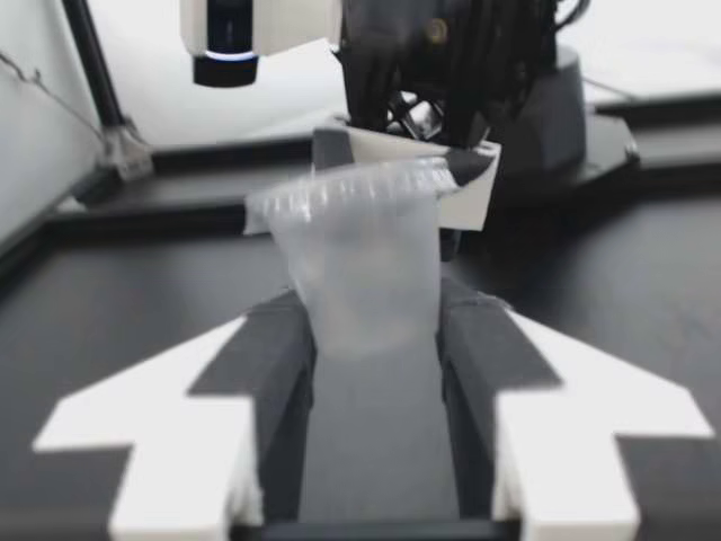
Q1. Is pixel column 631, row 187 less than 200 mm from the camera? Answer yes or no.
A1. no

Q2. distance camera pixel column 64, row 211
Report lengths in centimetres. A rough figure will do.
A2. 67 cm

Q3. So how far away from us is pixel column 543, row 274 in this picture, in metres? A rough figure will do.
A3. 0.46 m

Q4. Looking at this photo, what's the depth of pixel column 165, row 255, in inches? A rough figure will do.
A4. 23 in

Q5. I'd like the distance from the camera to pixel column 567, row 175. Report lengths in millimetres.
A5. 541 mm

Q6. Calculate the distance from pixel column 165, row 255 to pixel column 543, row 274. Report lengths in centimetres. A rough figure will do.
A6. 31 cm

